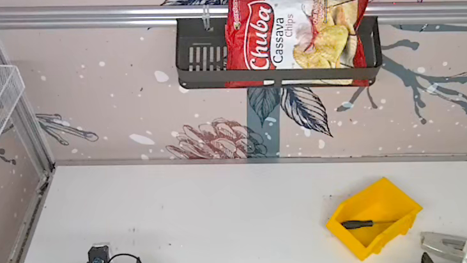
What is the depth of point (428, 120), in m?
1.192
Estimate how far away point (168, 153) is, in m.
1.257
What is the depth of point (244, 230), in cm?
108.7
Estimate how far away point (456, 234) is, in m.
1.080
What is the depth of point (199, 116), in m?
1.180
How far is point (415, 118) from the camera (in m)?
1.197
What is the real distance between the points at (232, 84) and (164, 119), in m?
0.312
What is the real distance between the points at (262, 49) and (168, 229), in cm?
45.8
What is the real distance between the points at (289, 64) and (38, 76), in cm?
59.4
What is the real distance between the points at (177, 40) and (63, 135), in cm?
47.2
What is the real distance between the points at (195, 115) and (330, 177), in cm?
40.1
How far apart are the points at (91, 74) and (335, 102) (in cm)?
58.7
